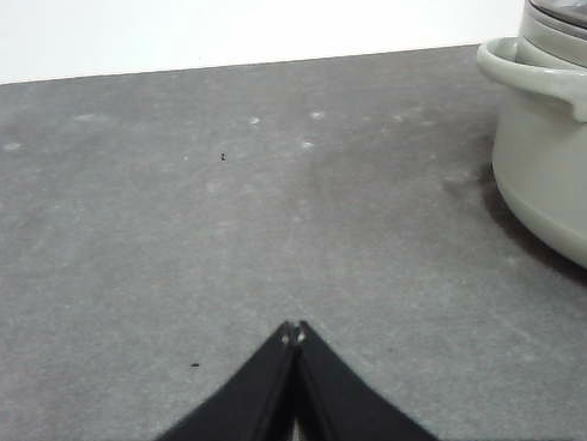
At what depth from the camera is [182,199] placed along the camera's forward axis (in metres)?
0.418

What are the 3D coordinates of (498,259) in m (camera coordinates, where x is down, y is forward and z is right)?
(0.024, 0.333, 0.126)

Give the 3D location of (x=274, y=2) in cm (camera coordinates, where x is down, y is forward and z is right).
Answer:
(-27.1, 68.4, -2.3)

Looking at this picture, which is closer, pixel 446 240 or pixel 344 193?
pixel 446 240

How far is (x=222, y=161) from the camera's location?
18.58 inches

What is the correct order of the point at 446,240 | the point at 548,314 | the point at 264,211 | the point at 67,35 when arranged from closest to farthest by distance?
the point at 548,314
the point at 446,240
the point at 264,211
the point at 67,35

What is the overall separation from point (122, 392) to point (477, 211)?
0.257 meters

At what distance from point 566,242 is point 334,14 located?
494 millimetres

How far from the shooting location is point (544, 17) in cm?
28.9

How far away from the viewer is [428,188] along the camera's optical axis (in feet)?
1.348

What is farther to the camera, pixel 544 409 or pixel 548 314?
pixel 548 314

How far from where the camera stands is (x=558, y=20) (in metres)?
0.278

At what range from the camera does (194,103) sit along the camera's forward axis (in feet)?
1.960

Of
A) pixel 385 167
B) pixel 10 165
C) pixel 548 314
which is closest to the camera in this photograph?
pixel 548 314

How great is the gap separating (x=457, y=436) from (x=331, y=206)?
0.199m

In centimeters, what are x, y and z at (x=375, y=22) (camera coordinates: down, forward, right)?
(-25.6, 70.9, 10.6)

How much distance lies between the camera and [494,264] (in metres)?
0.330

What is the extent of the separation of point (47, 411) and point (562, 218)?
11.00 inches

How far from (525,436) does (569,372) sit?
47 mm

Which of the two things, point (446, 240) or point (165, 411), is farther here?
point (446, 240)

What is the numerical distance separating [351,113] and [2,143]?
34.2cm

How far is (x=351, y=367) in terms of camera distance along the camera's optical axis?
26.8cm

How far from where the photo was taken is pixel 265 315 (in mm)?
303
